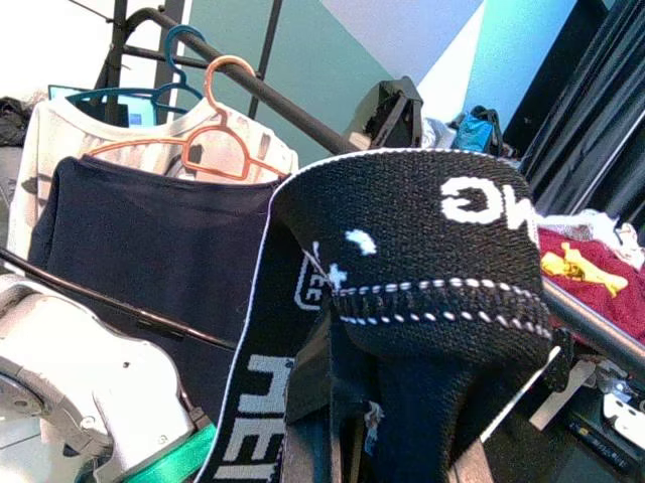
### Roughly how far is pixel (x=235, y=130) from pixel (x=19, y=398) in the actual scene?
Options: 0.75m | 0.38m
0.38m

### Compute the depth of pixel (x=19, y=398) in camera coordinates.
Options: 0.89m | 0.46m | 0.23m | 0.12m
0.23m

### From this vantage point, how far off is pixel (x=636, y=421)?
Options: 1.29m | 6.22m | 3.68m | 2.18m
1.29m

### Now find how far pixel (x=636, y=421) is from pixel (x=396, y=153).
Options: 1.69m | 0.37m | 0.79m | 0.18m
1.69m

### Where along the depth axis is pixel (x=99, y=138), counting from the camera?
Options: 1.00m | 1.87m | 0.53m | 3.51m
0.53m

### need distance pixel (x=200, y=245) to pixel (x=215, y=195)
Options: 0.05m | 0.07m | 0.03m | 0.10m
0.07m

